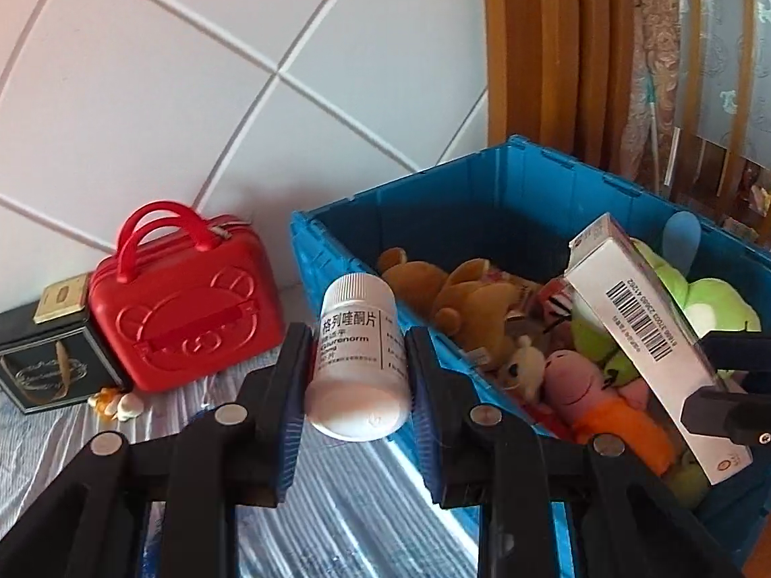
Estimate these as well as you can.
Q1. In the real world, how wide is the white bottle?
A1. 2.4 cm.

